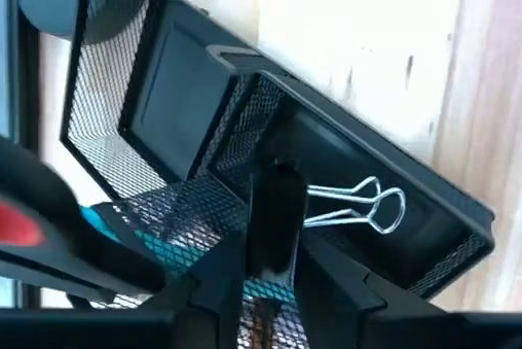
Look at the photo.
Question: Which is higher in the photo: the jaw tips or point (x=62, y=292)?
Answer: the jaw tips

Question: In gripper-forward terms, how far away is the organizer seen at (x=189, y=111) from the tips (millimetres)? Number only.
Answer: 121

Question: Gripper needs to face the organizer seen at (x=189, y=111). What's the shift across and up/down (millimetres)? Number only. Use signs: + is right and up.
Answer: -42, 29

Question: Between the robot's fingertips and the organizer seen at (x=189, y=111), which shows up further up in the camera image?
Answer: the organizer seen at (x=189, y=111)

